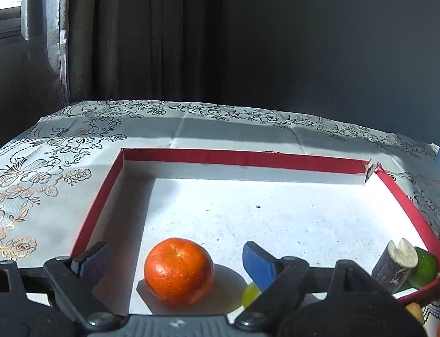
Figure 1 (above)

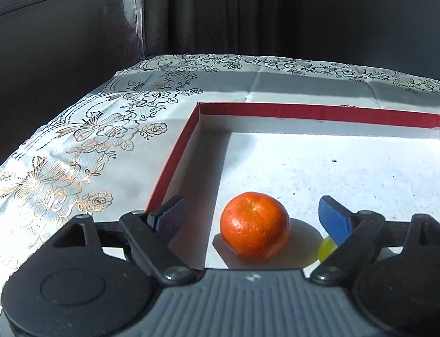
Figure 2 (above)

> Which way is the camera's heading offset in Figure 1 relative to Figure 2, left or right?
right
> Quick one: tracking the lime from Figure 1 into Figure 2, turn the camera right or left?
right
